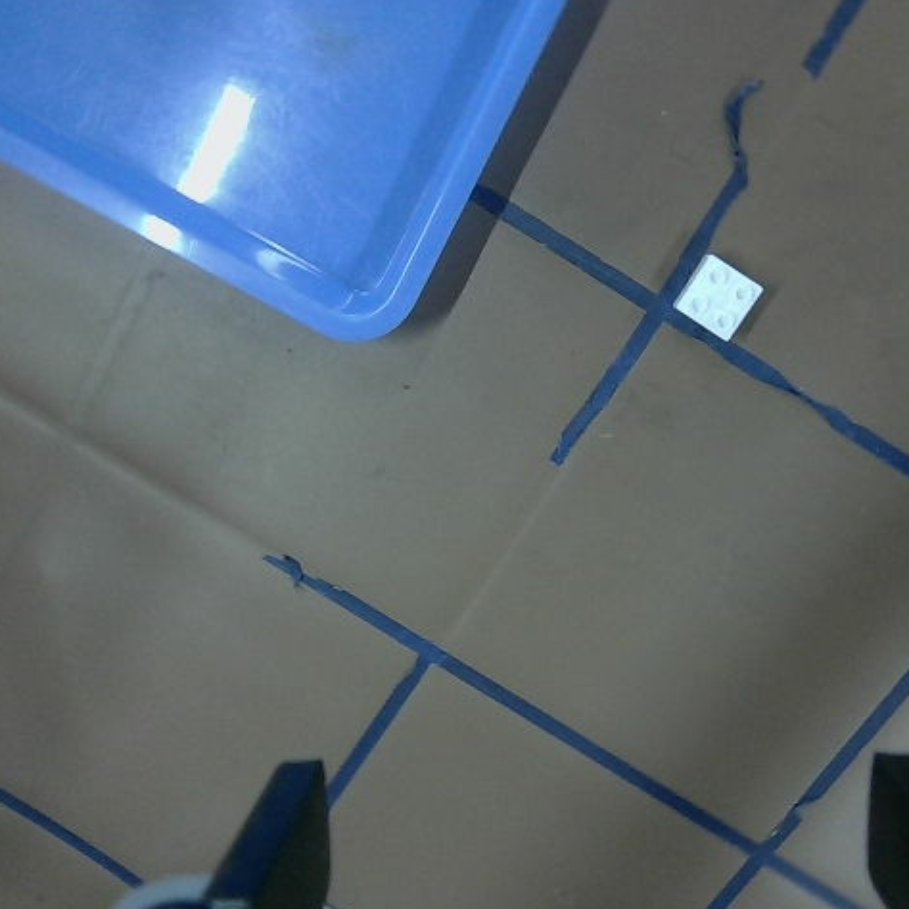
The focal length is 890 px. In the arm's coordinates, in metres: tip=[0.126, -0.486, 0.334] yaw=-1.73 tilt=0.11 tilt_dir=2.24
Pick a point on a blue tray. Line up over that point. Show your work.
Blue tray: pixel (296, 140)
Where the gripper would land: (596, 454)
Gap right in the picture ≈ -0.156 m
Gap up in the picture ≈ 0.169 m
Picture right, in the arm's axes = (cos(yaw), sin(yaw)) = (cos(-1.73), sin(-1.73)) = (-0.159, -0.987)
Picture up, in the arm's axes = (-sin(yaw), cos(yaw)) = (0.987, -0.159)
Move = gap right × picture right + gap up × picture up = -0.156 × (-0.159, -0.987) + 0.169 × (0.987, -0.159) = (0.192, 0.127) m
New position = tip + move = (0.126, -0.486) + (0.192, 0.127) = (0.318, -0.359) m
Length of the move = √(0.192² + 0.127²) = 0.230 m
Lined up to begin with (within 0.02 m)? 0.230 ≥ 0.02, so no
